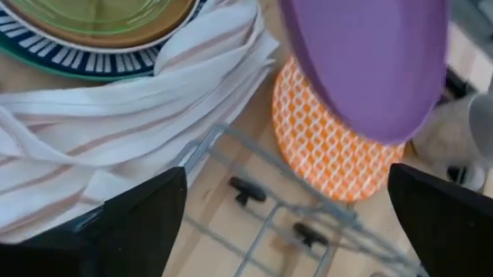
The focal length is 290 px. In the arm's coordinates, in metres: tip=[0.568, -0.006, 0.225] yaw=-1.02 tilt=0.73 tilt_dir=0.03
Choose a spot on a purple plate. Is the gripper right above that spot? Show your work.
Purple plate: pixel (365, 16)
Spot straight below the gripper: (182, 200)
Error right in the picture ≈ 0.089 m
Error up in the picture ≈ 0.125 m
Picture right, in the arm's axes = (cos(yaw), sin(yaw)) = (cos(-1.02), sin(-1.02)) = (0.523, -0.852)
Picture up, in the arm's axes = (-sin(yaw), cos(yaw)) = (0.852, 0.523)
Move = error right × picture right + error up × picture up = 0.089 × (0.523, -0.852) + 0.125 × (0.852, 0.523) = (0.153, -0.010) m
Target = tip + move = (0.568, -0.006) + (0.153, -0.010) = (0.721, -0.016) m
Length of the move = √(0.153² + (-0.010)²) = 0.153 m
Lined up (within 0.02 m)? 0.153 ≥ 0.02, so no
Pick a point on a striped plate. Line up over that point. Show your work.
Striped plate: pixel (61, 57)
Spot straight below the gripper: (182, 200)
Error right in the picture ≈ -0.121 m
Error up in the picture ≈ 0.121 m
Picture right, in the arm's axes = (cos(yaw), sin(yaw)) = (cos(-1.02), sin(-1.02)) = (0.523, -0.852)
Picture up, in the arm's axes = (-sin(yaw), cos(yaw)) = (0.852, 0.523)
Move = error right × picture right + error up × picture up = -0.121 × (0.523, -0.852) + 0.121 × (0.852, 0.523) = (0.040, 0.166) m
Target = tip + move = (0.568, -0.006) + (0.040, 0.166) = (0.608, 0.160) m
Length of the move = √(0.040² + 0.166²) = 0.171 m
Already lined up (within 0.02 m)? 0.171 ≥ 0.02, so no
